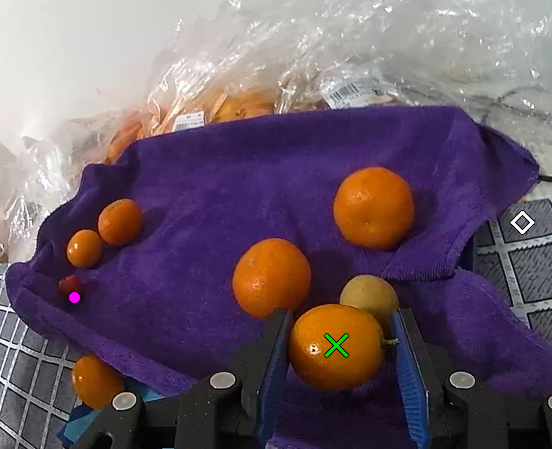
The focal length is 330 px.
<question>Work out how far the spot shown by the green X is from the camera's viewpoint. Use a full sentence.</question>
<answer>Relative to the camera, the spot shown by the green X sits at a depth of 3.8 in.</answer>
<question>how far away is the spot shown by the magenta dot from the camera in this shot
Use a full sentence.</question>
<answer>Judging by eye, the spot shown by the magenta dot is 9.0 in from the camera.</answer>
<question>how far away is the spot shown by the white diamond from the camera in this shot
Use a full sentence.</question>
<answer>The camera is separated from the spot shown by the white diamond by 5.9 in.</answer>
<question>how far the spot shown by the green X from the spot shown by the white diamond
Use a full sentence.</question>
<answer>The distance of the spot shown by the green X from the spot shown by the white diamond is about 5.4 in.</answer>
